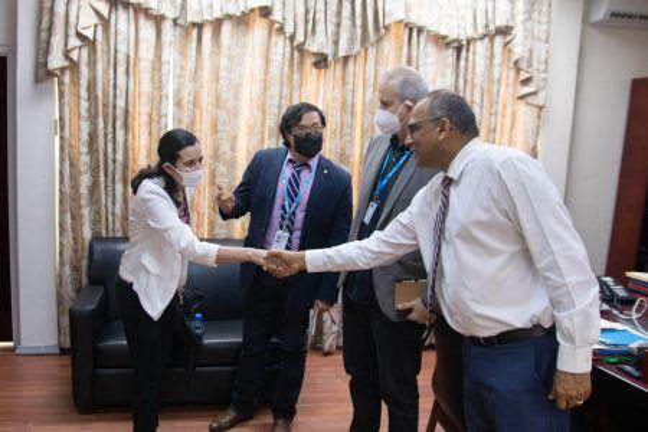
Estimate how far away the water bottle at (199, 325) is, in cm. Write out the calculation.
Opposite edges: (197, 312), (201, 342)
Real span ~ 14.1 cm
Apparent span = sqrt((201 - 197)**2 + (342 - 312)**2) = 30 px
Focal length ~ 560 px
Distance = focal length * real span / apparent span = 560 * 14.1 / 30 = 263.2 cm
